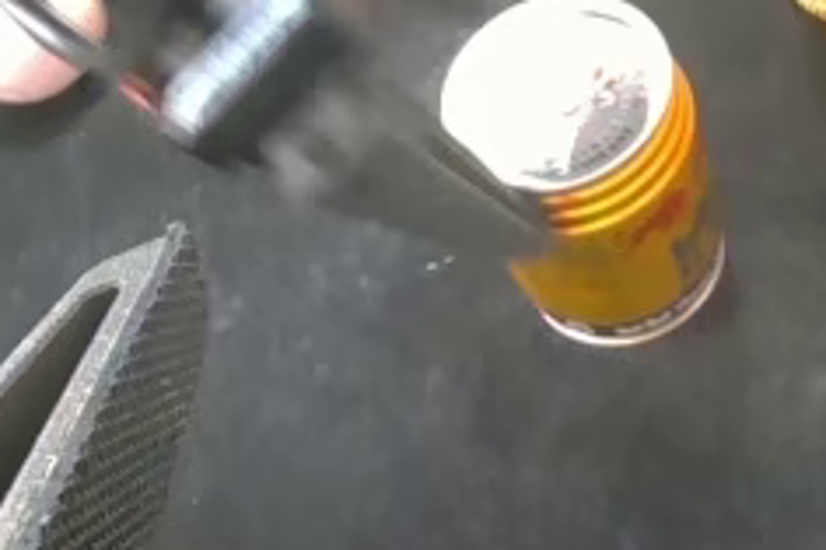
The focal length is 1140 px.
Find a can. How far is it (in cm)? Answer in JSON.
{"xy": [575, 117], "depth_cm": 28.3}
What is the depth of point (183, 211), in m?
0.423
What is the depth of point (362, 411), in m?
0.369
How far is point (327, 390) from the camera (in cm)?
37.6
